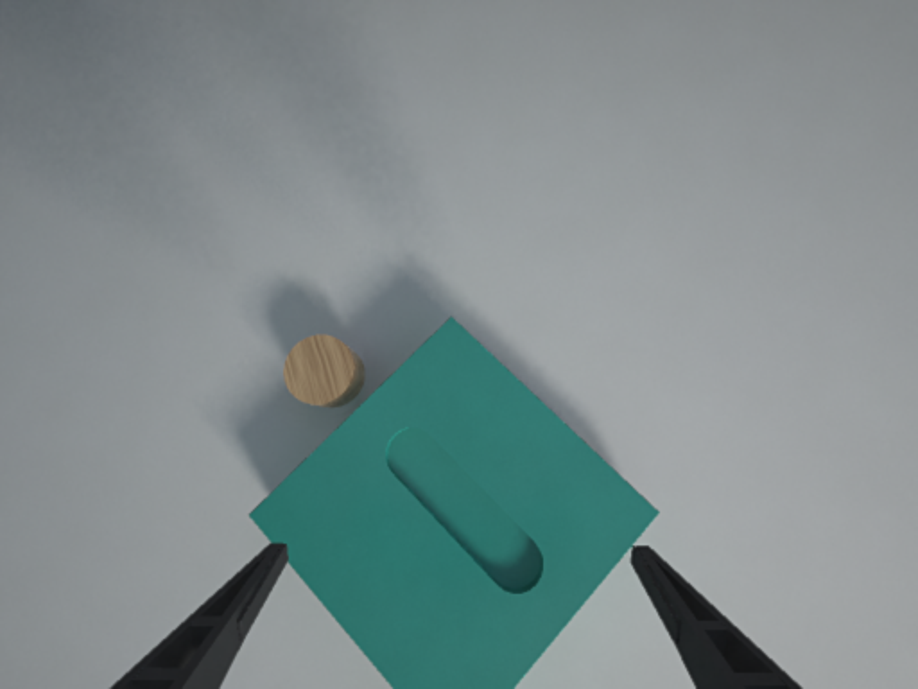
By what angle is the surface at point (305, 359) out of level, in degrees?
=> 0
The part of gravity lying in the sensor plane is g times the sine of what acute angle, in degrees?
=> 13
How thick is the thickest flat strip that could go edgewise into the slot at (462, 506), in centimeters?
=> 2.3
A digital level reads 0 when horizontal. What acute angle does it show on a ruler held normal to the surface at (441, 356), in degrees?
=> 90
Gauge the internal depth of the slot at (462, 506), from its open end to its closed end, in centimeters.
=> 0.7
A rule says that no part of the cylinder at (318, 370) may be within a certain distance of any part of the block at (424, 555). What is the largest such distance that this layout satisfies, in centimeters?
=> 1.1
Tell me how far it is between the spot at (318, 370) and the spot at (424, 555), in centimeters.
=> 9.4
